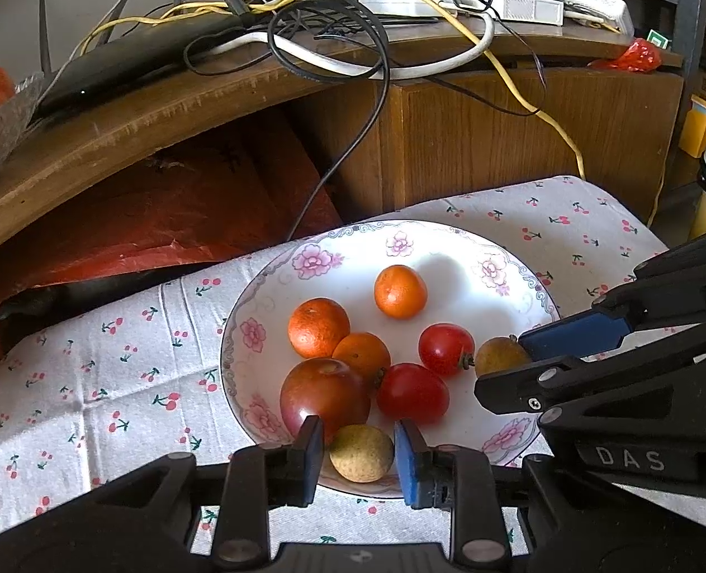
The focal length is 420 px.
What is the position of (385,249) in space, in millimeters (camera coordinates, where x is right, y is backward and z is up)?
(22, -279, 25)

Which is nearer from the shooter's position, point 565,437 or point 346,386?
point 565,437

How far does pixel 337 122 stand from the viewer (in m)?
0.392

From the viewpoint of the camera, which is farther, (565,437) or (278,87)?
(278,87)

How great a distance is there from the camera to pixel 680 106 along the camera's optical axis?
41.5cm

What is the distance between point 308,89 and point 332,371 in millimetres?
167

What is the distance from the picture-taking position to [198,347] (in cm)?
25.4

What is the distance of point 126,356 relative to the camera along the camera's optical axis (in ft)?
0.827

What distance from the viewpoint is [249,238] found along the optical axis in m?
0.325

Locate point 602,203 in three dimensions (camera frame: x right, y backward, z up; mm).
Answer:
(222, -320, 80)

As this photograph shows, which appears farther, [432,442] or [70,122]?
[70,122]

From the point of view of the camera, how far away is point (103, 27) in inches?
12.88

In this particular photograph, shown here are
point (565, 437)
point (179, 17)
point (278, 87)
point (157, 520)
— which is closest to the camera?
point (157, 520)

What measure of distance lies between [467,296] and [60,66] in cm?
48.6

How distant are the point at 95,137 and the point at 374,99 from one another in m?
0.208

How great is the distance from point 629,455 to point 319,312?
0.173m

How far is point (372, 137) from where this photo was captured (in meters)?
0.333

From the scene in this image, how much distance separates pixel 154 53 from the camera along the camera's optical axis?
0.856 feet

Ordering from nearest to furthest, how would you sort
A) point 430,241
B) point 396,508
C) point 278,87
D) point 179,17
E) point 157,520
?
point 157,520, point 396,508, point 278,87, point 430,241, point 179,17

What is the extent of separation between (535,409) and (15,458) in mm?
306

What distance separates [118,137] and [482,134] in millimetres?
266

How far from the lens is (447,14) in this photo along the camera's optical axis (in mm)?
253

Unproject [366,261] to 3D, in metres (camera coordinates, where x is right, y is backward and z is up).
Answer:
(0.009, -0.278, 0.017)
